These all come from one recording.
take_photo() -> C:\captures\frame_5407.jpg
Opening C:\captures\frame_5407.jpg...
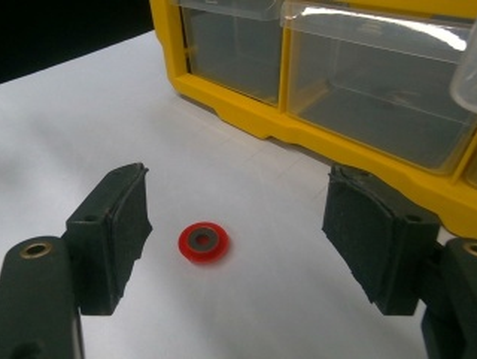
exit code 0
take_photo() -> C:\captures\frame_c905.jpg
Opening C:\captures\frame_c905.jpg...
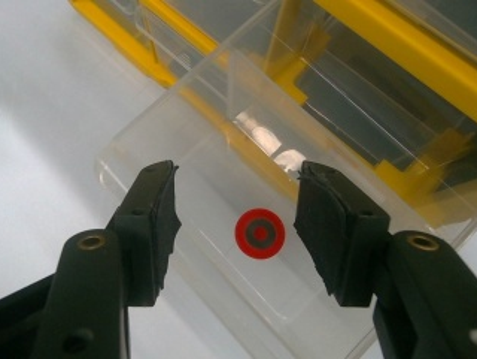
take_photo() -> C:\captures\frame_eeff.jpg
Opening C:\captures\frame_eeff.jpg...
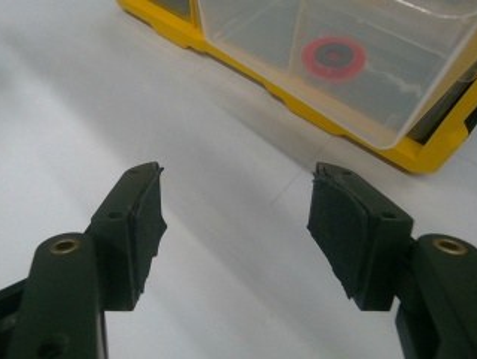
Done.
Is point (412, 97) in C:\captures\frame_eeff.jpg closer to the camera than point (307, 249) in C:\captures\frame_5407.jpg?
yes
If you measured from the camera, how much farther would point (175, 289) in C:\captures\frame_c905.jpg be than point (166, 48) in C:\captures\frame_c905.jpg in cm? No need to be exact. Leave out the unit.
5
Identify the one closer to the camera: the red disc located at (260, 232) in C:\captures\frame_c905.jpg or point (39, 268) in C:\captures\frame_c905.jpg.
red disc located at (260, 232) in C:\captures\frame_c905.jpg
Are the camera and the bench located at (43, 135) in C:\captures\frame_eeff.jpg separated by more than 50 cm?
no
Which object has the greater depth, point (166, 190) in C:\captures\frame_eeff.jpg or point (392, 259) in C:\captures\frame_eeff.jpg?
point (166, 190) in C:\captures\frame_eeff.jpg
